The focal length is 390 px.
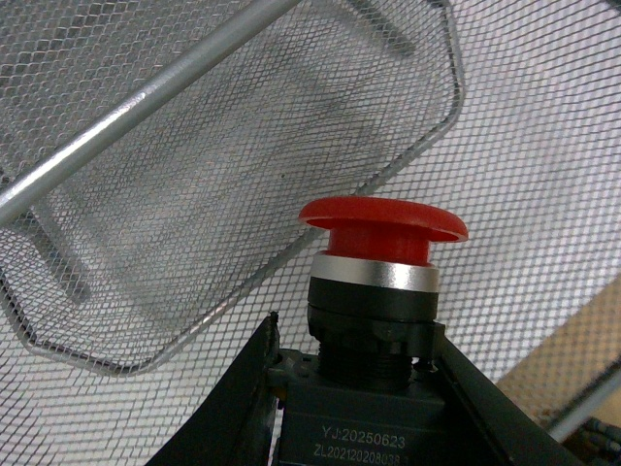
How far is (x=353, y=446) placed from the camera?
2.86 inches

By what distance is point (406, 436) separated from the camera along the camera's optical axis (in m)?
0.073

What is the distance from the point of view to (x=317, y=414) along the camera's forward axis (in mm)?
74

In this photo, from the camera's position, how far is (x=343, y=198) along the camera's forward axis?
80mm

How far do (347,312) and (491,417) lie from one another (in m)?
0.031

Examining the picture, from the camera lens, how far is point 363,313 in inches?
3.02

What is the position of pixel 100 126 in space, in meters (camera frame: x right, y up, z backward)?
(-0.050, 0.027, -0.092)

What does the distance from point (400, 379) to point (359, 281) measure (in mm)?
21

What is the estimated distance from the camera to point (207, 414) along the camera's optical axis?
6.8 centimetres

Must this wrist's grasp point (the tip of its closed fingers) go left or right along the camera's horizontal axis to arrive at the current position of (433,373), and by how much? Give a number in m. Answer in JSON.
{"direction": "right", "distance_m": 0.018}

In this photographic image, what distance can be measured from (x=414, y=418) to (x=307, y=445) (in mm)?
21

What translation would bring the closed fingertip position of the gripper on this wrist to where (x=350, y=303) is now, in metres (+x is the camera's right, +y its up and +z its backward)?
(-0.001, 0.008, 0.024)

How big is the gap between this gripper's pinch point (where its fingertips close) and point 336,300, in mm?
24

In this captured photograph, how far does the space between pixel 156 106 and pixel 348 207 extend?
56mm

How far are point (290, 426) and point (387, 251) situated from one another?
39mm

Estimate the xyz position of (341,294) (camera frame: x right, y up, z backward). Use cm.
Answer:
(0.6, -1.1, -7.9)

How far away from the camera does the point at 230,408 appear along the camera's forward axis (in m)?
0.070

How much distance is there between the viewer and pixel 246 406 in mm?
69

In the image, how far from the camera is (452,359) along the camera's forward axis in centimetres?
8.3

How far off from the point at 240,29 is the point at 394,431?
96 mm

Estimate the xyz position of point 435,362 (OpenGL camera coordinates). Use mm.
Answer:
(27, -27, -84)
